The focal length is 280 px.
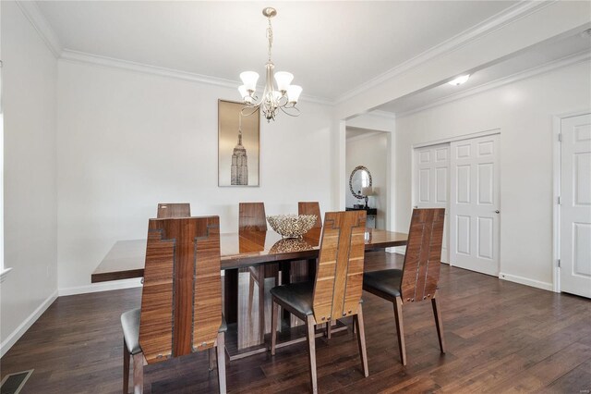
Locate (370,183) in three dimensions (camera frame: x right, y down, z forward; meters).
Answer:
(1.59, -0.28, 5.97)

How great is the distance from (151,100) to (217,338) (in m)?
3.06

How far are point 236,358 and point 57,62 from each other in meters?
3.45

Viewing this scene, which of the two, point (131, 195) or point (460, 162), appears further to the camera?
point (460, 162)

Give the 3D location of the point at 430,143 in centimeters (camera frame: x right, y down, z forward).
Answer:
(220, -86, 459)

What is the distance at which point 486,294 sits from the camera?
3.09 m

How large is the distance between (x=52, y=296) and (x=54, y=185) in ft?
3.67

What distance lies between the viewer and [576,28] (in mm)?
1974

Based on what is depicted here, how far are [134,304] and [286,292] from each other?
1.91 meters

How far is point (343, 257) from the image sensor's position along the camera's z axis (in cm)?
161

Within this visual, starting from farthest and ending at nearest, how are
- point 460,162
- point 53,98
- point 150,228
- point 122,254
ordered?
point 460,162 → point 53,98 → point 122,254 → point 150,228

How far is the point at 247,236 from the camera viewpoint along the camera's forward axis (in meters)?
2.36

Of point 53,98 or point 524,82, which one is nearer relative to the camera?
point 53,98

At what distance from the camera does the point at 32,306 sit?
7.86 ft

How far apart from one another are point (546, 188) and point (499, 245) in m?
0.91

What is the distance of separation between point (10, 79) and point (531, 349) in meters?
4.22

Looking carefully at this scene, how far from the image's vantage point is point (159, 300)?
3.90ft

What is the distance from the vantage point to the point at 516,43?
2.27 meters

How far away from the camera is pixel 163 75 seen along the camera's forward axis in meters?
3.43

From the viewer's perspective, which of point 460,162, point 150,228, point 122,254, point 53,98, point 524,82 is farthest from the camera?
point 460,162

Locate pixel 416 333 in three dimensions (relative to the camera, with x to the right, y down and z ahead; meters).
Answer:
(0.96, 1.09, 2.25)

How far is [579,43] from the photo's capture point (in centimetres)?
271

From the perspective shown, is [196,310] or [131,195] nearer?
[196,310]
